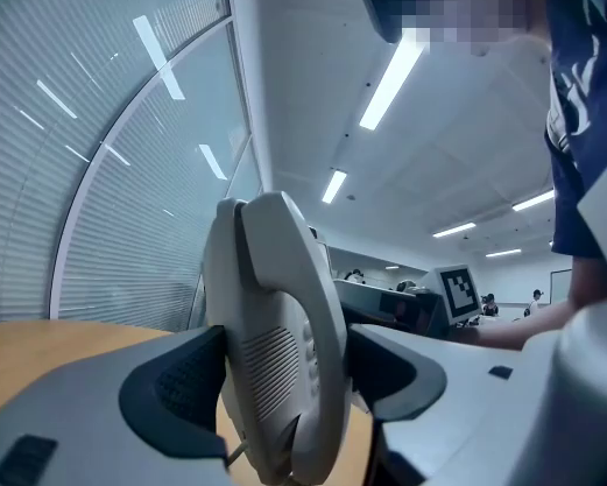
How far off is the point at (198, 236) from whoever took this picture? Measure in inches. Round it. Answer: Approximately 46 in
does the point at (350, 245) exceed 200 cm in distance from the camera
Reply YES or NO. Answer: YES
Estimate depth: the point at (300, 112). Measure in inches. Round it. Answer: Approximately 100 in
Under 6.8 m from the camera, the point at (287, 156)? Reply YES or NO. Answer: YES
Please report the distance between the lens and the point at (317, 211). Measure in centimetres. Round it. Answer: Approximately 489 cm
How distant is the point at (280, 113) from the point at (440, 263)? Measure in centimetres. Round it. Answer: Approximately 653 cm
